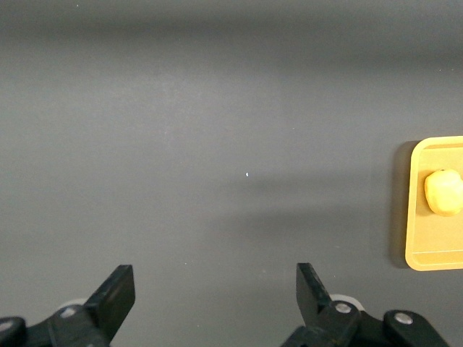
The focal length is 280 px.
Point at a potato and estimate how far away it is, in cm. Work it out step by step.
Location: (443, 192)
Endpoints: (443, 170), (443, 215)
Span in the image = 215 - 170 = 45 px
Physical span ≈ 8.5 cm
Depth = focal length · physical span / span in the image = 280 · 8.5 / 45 = 52.9 cm
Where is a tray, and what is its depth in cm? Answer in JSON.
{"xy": [423, 256], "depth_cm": 56.5}
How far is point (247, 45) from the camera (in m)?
0.496
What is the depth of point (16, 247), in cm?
55.0
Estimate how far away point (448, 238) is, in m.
0.567
